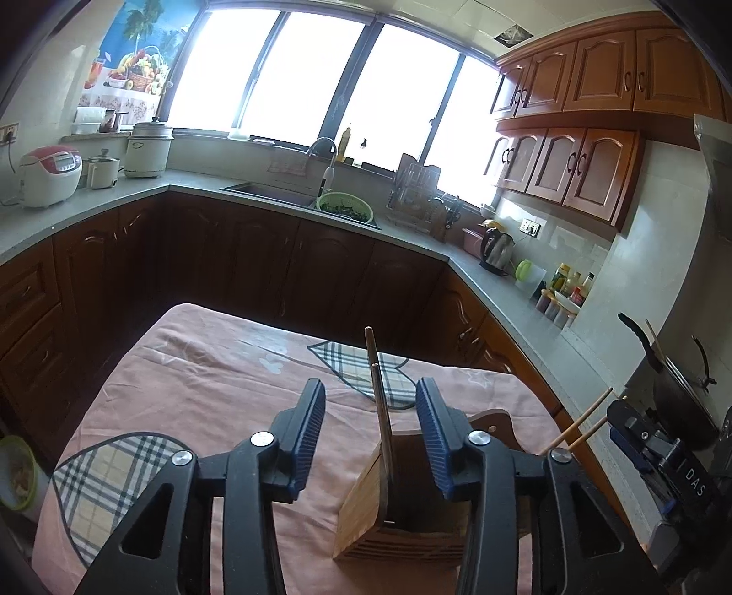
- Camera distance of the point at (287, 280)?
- Around 129.1 cm.
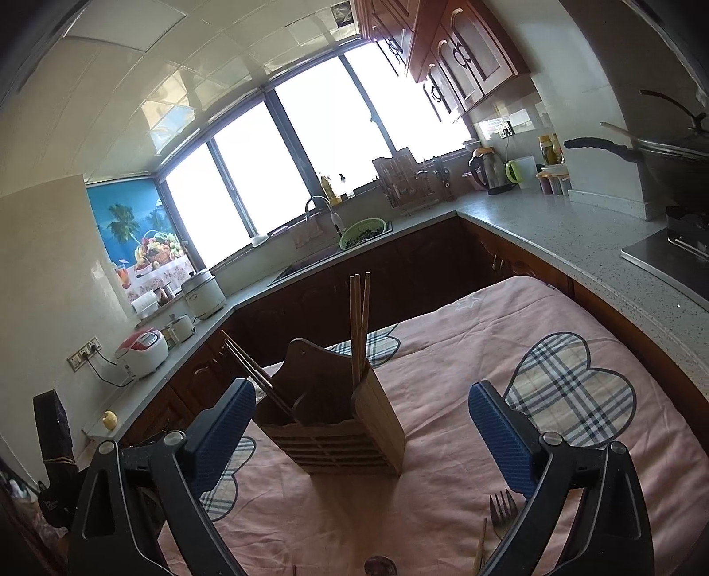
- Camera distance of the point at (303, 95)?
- Around 165.2 cm.
